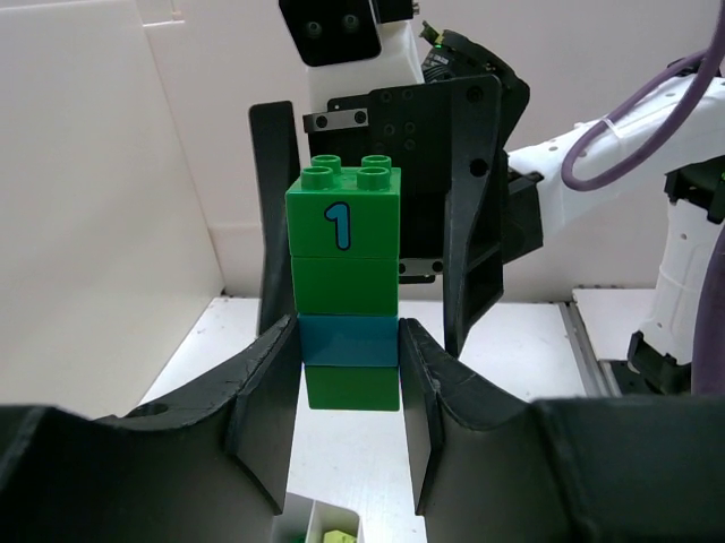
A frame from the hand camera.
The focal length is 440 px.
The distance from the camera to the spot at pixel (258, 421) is 91 mm.
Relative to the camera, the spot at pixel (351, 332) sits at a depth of 138 mm.
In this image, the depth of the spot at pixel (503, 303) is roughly 848 mm.
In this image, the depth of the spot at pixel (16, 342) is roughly 505 mm.
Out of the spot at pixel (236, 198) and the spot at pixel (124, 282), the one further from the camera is the spot at pixel (236, 198).
